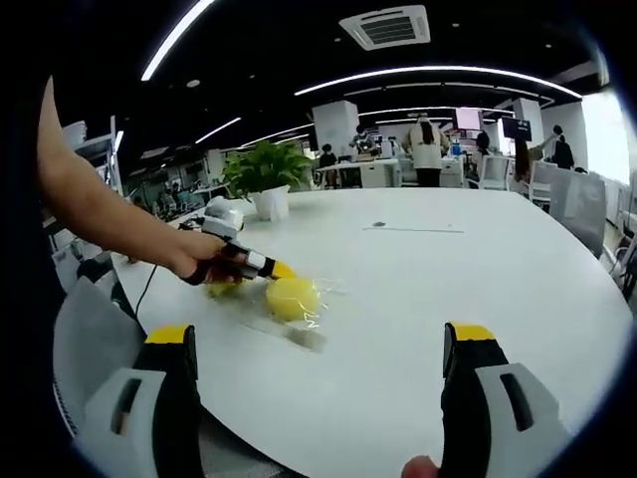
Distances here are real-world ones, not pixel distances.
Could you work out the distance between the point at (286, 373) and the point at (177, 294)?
35.9 cm
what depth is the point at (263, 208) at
82.7 cm
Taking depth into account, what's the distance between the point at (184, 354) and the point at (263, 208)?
79.4 cm
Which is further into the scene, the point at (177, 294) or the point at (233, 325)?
The point at (177, 294)
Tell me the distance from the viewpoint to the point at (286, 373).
20.9 cm
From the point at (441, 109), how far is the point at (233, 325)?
731.6 cm
